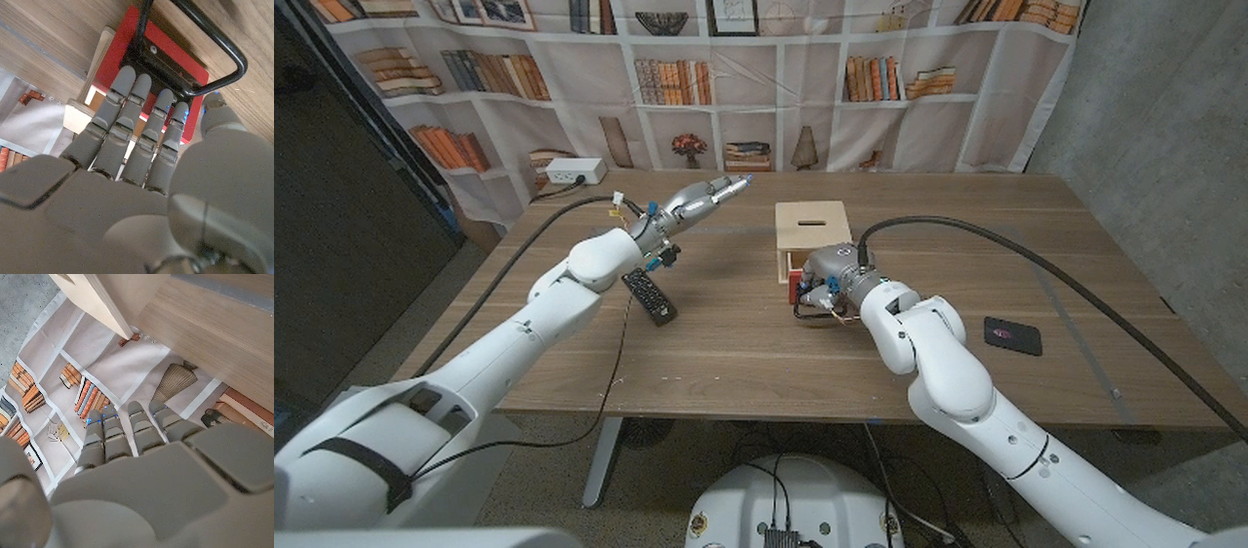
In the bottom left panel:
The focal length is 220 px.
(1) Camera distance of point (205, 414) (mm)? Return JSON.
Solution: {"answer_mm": 517}
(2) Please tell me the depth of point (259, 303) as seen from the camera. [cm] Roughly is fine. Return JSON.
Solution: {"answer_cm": 26}
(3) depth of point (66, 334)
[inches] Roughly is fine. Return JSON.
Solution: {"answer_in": 31}
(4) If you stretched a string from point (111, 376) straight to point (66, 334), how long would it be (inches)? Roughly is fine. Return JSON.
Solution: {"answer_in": 12}
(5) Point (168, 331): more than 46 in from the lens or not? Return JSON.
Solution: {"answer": false}
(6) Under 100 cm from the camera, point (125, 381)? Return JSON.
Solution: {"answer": true}
